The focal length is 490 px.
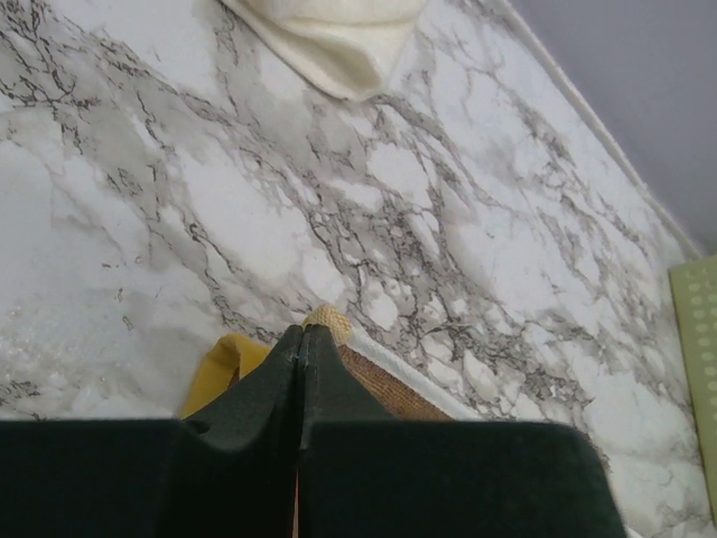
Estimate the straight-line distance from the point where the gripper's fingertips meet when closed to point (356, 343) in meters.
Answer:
0.026

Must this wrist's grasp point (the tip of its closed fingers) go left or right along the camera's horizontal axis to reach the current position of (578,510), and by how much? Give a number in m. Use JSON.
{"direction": "right", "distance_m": 0.030}

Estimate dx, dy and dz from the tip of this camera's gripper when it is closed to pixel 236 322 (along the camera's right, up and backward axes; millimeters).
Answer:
(-42, -5, -83)

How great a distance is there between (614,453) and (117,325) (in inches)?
15.58

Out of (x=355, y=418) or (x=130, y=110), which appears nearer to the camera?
(x=355, y=418)

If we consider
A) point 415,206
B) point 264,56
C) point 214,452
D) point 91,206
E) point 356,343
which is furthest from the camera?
point 415,206

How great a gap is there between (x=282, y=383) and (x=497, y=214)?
0.324 meters

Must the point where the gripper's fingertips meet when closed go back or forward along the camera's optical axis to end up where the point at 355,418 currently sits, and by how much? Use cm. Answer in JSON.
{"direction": "back", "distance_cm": 7.0}

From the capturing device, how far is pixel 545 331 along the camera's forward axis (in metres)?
0.388

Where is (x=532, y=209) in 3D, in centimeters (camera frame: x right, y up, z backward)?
(14.7, 5.1, -42.1)

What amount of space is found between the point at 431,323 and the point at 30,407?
0.220m

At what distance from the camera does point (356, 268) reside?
0.286 meters

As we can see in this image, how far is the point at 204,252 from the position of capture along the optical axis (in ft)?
0.752

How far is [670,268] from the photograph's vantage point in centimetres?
56.1

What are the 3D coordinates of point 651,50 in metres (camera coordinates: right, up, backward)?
(0.285, 0.212, -0.490)

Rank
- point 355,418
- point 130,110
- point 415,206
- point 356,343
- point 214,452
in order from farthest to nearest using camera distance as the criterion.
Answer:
point 415,206
point 130,110
point 356,343
point 355,418
point 214,452

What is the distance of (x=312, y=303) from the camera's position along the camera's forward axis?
260 mm

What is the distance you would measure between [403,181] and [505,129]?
0.488 feet

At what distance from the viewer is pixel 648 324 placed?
0.503 m

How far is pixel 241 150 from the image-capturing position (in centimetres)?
25.6

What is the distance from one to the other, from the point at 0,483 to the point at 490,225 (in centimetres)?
37.2

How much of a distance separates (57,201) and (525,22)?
0.484 m

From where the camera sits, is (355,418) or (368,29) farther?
(368,29)

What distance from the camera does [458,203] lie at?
1.183ft

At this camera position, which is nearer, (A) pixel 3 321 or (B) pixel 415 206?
(A) pixel 3 321

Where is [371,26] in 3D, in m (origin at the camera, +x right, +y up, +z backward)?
(0.009, 0.169, -0.341)

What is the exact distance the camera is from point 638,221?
0.550 meters
